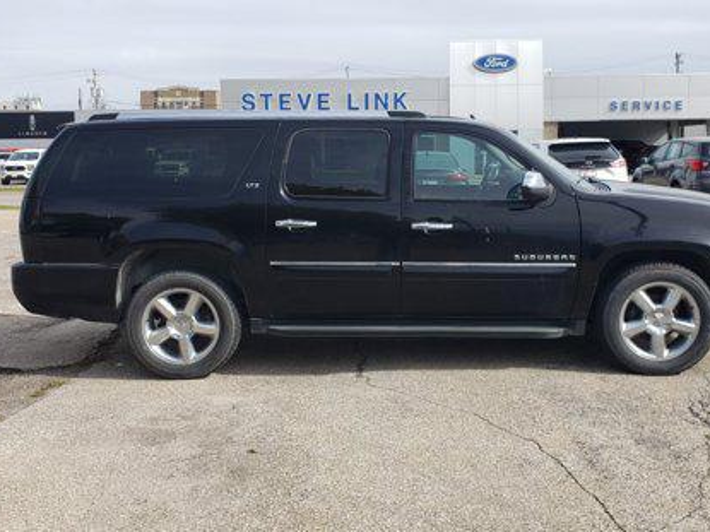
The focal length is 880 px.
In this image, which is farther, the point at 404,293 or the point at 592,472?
the point at 404,293

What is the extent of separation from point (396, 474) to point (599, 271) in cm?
231

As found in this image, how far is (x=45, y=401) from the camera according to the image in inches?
219

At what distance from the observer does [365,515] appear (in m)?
3.76

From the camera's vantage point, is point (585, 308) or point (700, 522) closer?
point (700, 522)

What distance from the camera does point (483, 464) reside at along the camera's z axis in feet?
14.1

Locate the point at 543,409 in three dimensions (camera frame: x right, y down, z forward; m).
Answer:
(1.10, 0.84, 5.11)

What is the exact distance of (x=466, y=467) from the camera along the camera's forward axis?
14.0 feet

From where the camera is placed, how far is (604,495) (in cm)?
391

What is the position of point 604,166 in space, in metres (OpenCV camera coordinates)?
(4.78, -1.90, 16.70)

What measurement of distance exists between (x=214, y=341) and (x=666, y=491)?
3.13 metres

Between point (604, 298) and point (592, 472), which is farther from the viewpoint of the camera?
point (604, 298)

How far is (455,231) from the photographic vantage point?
18.8 feet

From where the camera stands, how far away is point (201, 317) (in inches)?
237

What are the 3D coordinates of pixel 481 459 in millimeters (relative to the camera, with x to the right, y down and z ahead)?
(630, 961, 4364)

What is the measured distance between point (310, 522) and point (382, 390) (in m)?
1.88

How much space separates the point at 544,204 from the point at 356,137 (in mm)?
1323

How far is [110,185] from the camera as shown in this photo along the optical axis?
19.6ft

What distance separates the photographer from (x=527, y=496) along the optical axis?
3912 millimetres

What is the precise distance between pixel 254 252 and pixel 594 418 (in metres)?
2.41

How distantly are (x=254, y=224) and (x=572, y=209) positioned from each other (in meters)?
2.09
